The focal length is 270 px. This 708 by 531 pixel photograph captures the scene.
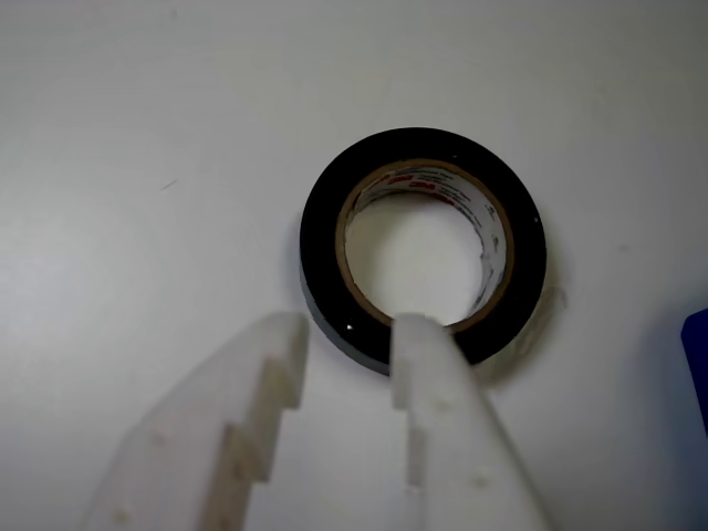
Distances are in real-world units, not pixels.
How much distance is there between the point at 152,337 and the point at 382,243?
5.31 inches

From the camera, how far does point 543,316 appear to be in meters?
0.157

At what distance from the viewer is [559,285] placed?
0.160 metres

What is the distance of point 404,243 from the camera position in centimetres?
15.5

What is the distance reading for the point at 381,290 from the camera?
0.152 m

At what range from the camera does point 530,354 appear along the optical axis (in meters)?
0.154

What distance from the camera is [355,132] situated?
161mm

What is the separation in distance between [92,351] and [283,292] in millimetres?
105

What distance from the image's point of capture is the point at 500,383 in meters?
0.152

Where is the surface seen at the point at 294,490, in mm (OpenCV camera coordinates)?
(-26, 113, 137)

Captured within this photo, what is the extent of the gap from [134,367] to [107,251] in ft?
0.212

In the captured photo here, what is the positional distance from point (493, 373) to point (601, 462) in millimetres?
81

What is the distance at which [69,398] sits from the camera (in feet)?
0.463

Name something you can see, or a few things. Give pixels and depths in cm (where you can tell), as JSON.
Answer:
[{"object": "white desk", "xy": [145, 145]}, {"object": "black tape roll", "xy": [333, 290], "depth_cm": 12.7}]

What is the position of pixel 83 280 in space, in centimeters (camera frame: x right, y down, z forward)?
(-14.2, 0.8, 14.6)
